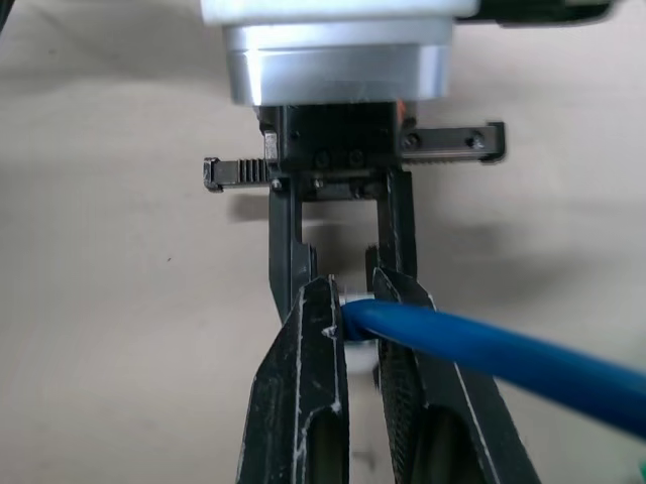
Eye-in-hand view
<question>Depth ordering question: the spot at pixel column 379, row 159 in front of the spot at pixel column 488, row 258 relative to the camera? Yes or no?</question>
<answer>Yes.</answer>
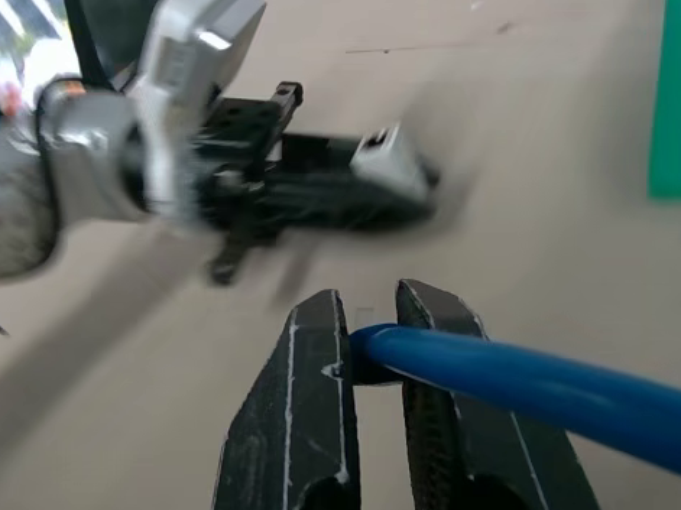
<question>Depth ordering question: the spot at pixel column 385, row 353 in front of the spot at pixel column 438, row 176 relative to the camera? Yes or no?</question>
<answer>Yes.</answer>
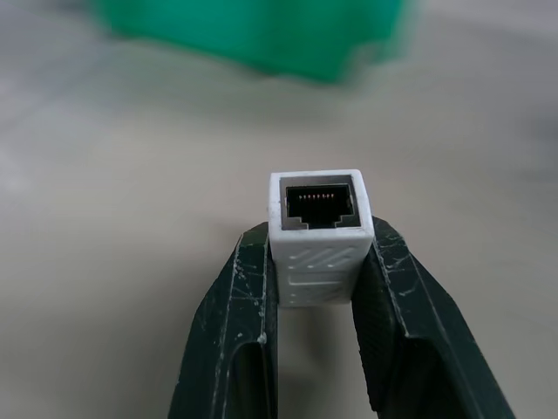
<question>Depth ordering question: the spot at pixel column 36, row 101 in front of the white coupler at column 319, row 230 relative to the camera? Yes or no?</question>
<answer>No.</answer>
